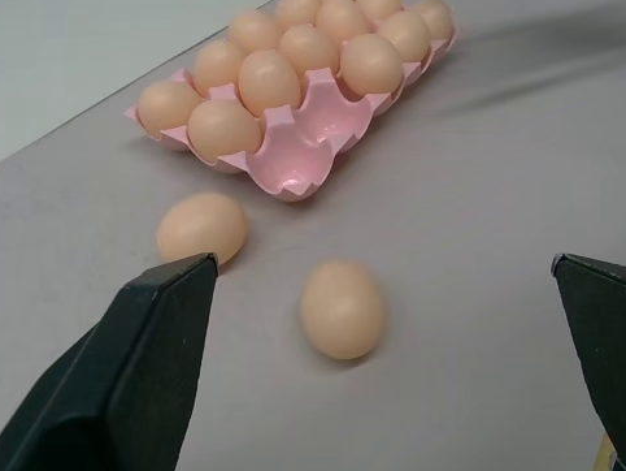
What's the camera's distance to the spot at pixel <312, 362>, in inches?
8.8in, roughly.

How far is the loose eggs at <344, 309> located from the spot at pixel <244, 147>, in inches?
My estimate is 5.0in.

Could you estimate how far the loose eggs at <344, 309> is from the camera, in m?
0.209m or so.

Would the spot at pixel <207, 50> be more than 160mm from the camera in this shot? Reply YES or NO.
YES.

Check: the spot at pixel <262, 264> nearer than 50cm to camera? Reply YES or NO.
YES.

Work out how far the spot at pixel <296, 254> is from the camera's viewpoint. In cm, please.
It's roughly 26.6cm from the lens.

